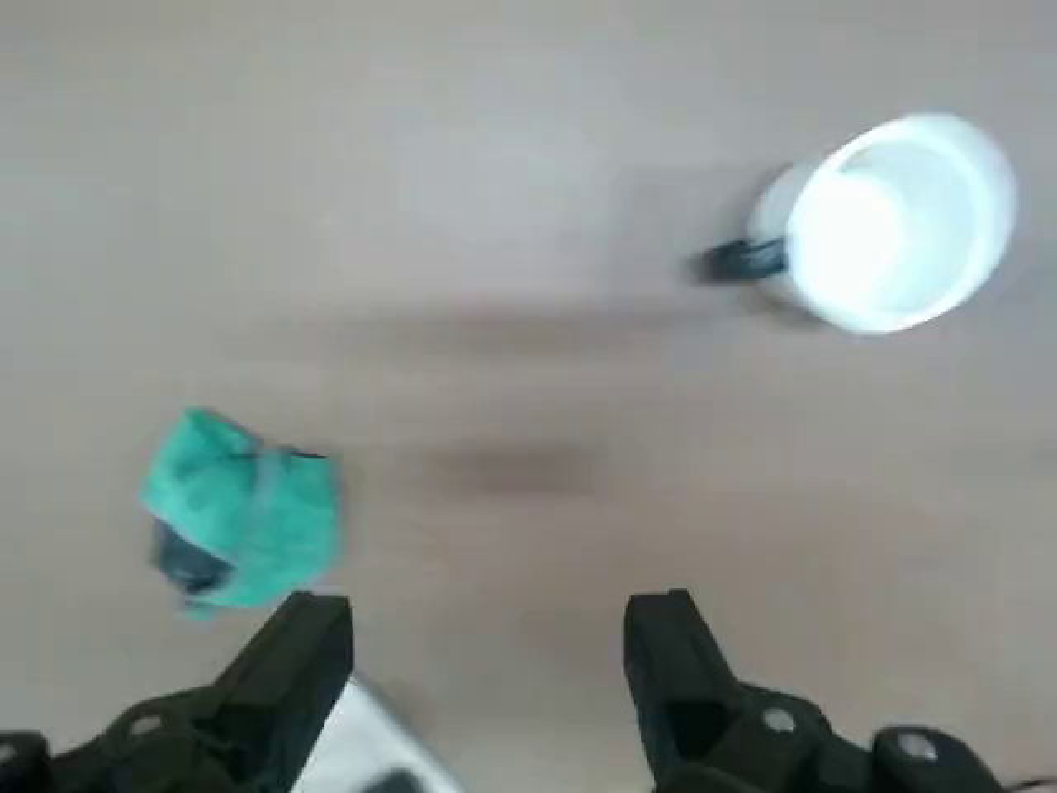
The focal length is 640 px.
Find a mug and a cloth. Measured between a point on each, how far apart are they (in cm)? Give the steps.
Mug: at (892, 223), depth ≈ 35.5 cm
Cloth: at (240, 511), depth ≈ 40.6 cm
Offset in the image plane ≈ 42.4 cm
Depth offset = 40.6 - 35.5 = 5.1 cm
Distance = √(offset in the image plane² + depth offset²) = √(42.4² + 5.1²) = 42.7 cm
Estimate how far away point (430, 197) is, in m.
0.37
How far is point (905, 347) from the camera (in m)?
0.40
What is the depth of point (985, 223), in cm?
30.6
